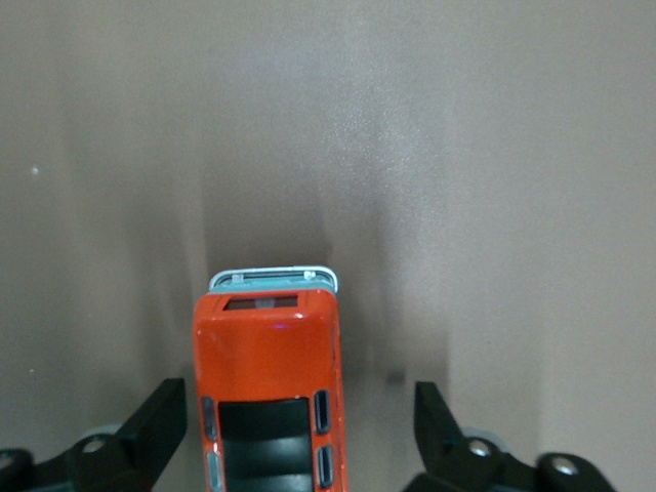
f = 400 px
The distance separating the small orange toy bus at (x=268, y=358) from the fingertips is 2.2 inches.
